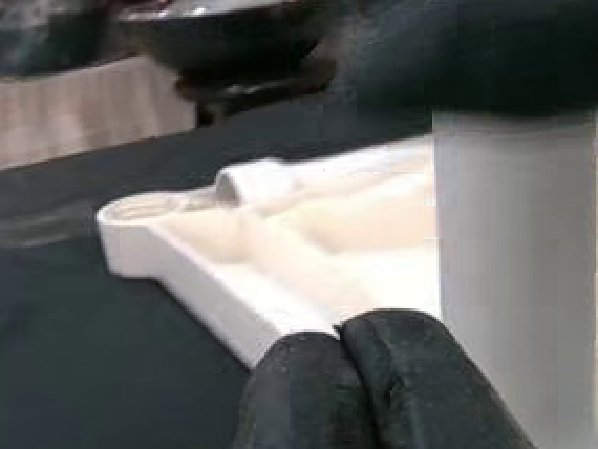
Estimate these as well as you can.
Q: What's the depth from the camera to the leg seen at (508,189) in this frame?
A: 6.9 inches
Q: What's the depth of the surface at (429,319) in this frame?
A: 3.6 inches
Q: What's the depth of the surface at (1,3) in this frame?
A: 47.1 inches
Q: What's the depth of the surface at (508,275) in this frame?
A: 7.2 inches
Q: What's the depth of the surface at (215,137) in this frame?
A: 29.7 inches
